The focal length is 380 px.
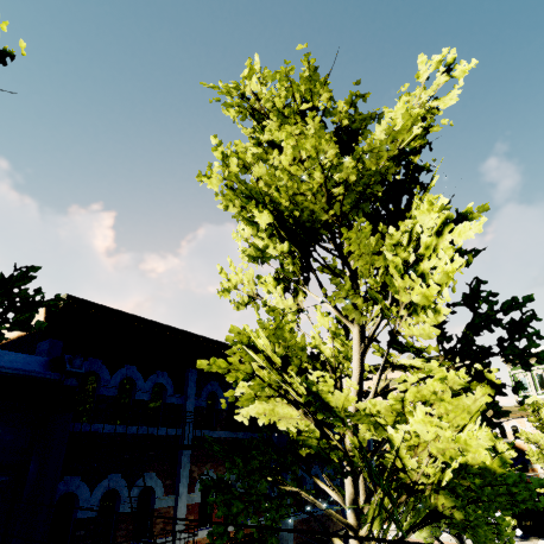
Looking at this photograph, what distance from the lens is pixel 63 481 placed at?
794 cm

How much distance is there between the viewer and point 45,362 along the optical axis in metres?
7.09

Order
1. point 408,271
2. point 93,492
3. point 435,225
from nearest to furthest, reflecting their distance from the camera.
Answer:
point 435,225, point 408,271, point 93,492

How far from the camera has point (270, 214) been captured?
921 centimetres

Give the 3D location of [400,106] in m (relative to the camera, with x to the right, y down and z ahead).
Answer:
(3.78, -4.85, 11.07)

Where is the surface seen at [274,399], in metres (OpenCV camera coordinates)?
(0.08, 2.78, 8.26)

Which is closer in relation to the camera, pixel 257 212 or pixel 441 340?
pixel 441 340

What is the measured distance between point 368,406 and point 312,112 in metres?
6.76

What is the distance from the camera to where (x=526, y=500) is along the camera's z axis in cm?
655

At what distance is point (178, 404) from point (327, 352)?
14.8 ft

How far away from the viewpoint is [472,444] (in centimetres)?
574

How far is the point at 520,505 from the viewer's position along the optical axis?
21.6ft

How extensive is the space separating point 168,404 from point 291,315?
4.39 m

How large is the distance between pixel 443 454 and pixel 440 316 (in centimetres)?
229

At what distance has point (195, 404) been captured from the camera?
11242 mm

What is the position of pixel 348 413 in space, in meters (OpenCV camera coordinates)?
(1.45, 2.66, 7.06)

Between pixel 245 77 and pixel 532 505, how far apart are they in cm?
1210

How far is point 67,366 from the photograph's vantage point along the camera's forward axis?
22.6 feet

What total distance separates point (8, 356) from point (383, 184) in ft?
33.9

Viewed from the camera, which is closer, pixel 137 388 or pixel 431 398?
pixel 431 398

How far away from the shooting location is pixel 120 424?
9447 mm

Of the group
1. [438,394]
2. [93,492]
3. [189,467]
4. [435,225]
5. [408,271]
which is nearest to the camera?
[438,394]

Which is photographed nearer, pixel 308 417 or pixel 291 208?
pixel 308 417
